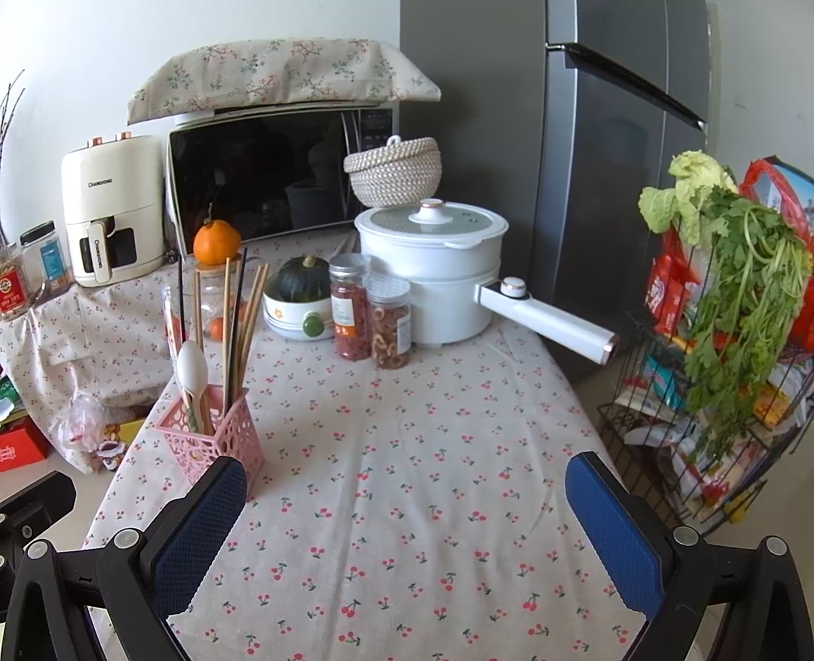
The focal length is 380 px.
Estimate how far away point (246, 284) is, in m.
0.60
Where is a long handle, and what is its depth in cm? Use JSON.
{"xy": [547, 318], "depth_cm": 46.5}
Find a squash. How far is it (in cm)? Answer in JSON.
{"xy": [302, 279], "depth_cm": 57.4}
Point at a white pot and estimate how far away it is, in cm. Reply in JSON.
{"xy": [432, 269], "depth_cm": 50.2}
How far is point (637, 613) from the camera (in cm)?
21.6
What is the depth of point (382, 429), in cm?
44.2
